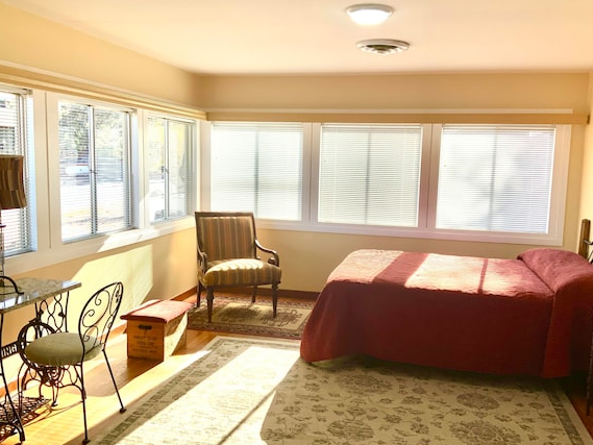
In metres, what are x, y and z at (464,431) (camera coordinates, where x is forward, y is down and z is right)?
(2.94, 1.17, 0.94)

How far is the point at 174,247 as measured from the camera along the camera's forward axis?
550cm

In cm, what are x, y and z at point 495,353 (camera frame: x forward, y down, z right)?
(355, 89, 135)

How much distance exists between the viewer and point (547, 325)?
11.3 feet

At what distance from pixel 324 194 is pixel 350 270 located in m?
1.81

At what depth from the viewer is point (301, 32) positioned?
375 cm

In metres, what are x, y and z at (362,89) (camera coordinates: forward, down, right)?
(5.52, -1.40, 0.69)

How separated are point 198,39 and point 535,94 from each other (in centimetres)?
324

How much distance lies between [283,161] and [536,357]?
3.36 metres

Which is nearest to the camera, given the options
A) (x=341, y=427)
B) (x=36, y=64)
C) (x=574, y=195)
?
(x=341, y=427)

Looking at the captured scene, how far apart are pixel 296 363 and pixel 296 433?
3.37 ft

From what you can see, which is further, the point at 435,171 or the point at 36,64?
the point at 435,171

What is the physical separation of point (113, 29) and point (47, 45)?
0.47m

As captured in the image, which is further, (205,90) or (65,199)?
(205,90)

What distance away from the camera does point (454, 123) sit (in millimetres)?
5285

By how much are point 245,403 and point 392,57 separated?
3.08 metres

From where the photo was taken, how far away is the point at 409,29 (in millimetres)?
3572

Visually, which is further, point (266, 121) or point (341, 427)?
point (266, 121)

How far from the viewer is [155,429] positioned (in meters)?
2.92

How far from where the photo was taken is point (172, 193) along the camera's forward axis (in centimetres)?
558

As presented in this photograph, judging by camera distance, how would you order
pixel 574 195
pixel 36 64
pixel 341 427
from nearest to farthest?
pixel 341 427 < pixel 36 64 < pixel 574 195

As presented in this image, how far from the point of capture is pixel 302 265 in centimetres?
588

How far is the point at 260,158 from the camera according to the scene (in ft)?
19.5
